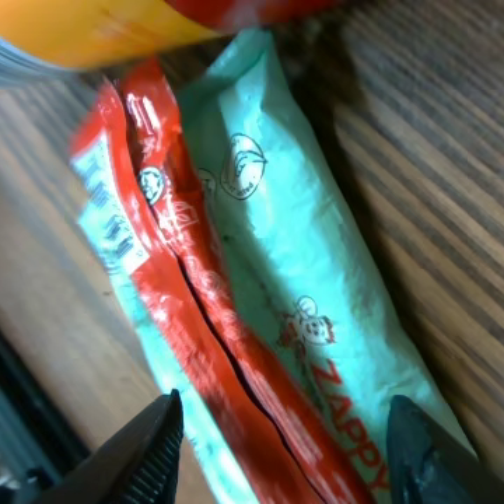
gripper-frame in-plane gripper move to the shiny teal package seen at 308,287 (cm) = right 0.5 / up 2.5
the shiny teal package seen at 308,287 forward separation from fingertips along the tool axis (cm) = 1.2
